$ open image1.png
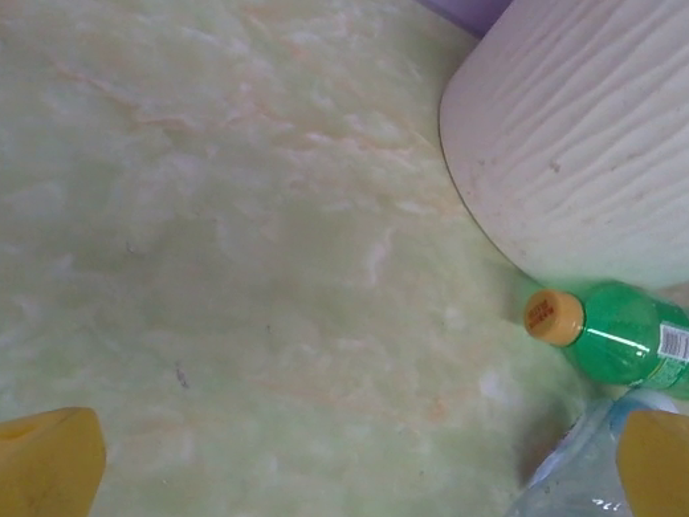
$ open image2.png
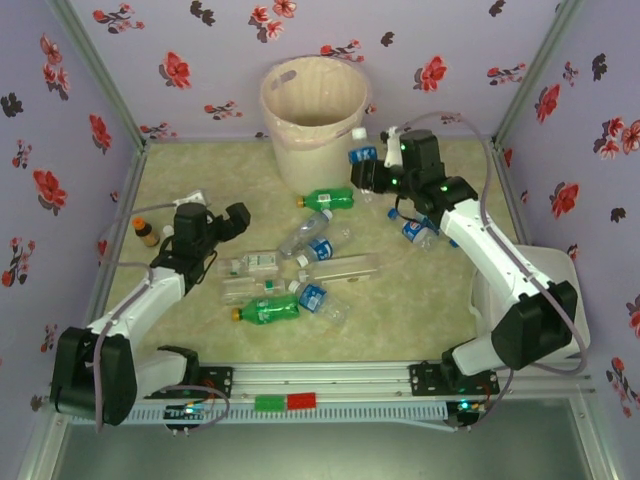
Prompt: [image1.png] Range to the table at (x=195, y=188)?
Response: 26.1 cm

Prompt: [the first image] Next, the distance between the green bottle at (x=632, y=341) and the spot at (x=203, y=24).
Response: 31.0 cm

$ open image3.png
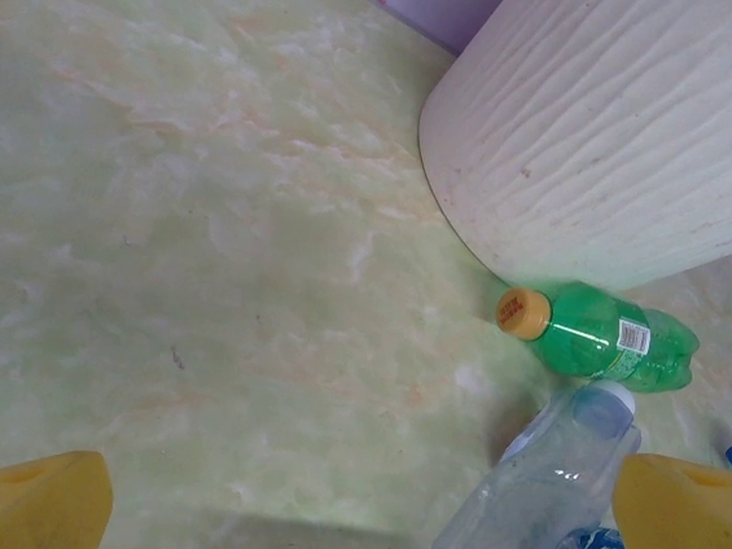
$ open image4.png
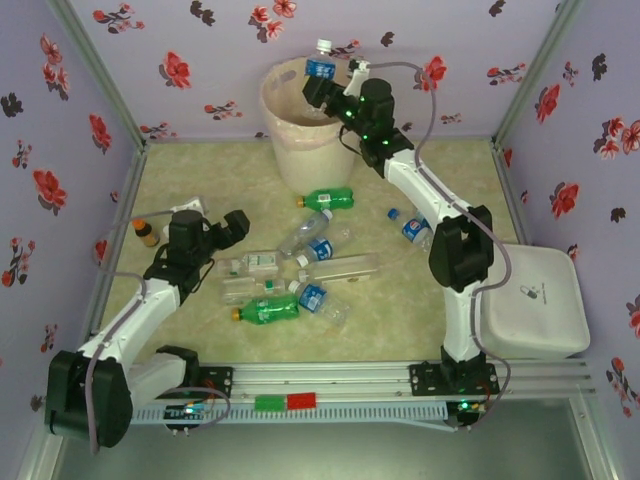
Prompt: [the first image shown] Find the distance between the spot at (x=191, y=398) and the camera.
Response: 22.1 cm

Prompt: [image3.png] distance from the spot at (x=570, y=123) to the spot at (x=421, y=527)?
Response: 22.6 cm

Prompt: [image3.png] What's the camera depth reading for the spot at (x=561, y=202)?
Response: 30.1 cm

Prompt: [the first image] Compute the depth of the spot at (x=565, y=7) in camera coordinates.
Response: 26.3 cm

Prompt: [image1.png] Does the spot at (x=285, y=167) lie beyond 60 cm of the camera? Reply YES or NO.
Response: NO

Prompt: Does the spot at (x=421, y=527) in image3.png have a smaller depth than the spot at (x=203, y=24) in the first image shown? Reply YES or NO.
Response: YES

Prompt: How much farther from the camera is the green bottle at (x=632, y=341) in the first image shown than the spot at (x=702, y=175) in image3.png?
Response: 3.9 cm

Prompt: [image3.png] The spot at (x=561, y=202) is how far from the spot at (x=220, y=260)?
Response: 19.6 cm

